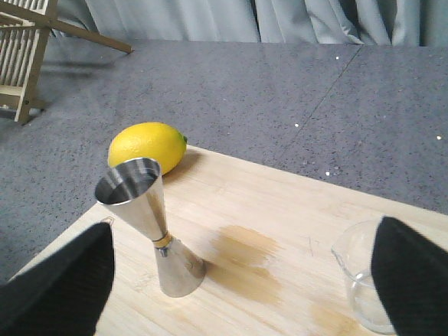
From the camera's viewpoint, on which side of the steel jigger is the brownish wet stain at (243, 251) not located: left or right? Left
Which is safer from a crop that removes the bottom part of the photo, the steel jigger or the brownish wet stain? The steel jigger
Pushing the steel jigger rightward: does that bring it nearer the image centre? Yes
